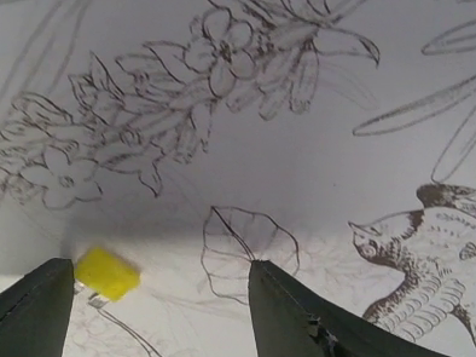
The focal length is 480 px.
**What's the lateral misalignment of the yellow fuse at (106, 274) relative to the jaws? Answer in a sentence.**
It comes to 1.4cm left.

